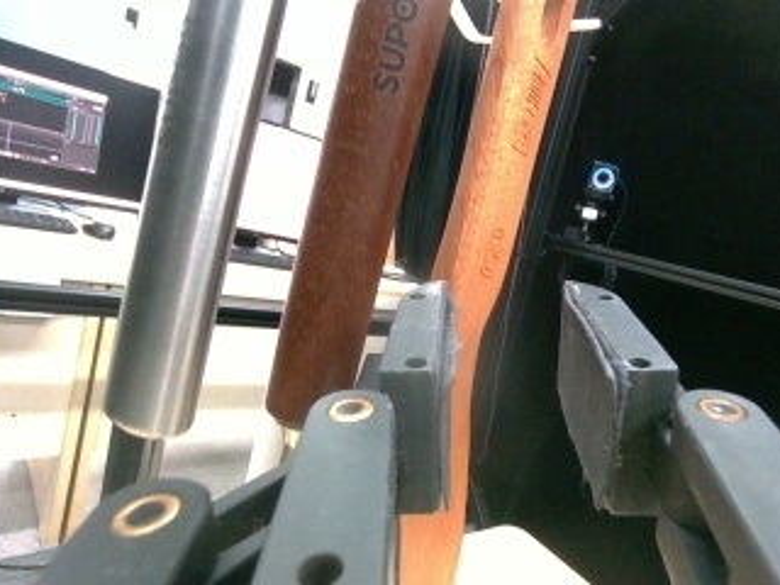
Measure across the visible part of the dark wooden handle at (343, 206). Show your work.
Real span ≈ 1.5 cm
Opposite edges: (313, 199), (393, 219)
Span in pixels = √((393 − 313)² + (219 − 199)²) = 82 px
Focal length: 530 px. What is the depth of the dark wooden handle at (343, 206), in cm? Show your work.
Depth = focal length × real span / span in pixels = 530 × 1.5 / 82 = 9.7 cm
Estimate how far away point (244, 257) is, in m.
1.562
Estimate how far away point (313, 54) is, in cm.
432.6
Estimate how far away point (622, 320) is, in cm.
9.2
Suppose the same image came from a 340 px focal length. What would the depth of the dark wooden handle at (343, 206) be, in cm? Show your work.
Depth = focal length × real span / span in pixels = 340 × 1.5 / 82 = 6.2 cm
